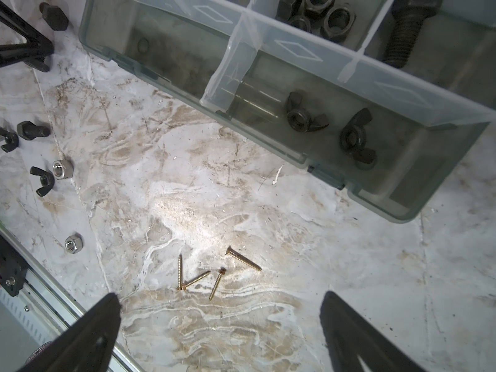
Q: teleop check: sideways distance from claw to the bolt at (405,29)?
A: I'd say 12.6 cm right.
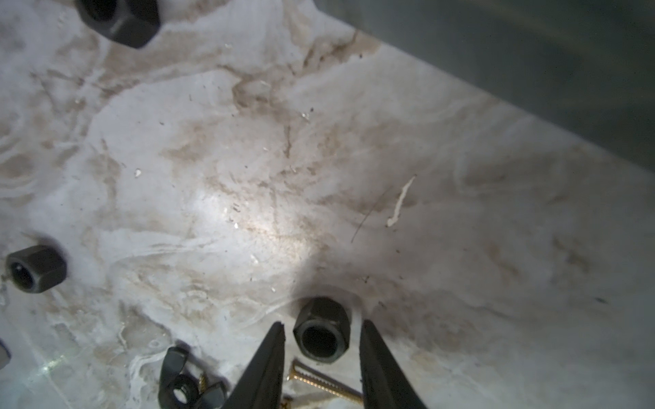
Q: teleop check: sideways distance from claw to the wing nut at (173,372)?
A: I'd say 7.7 cm left.
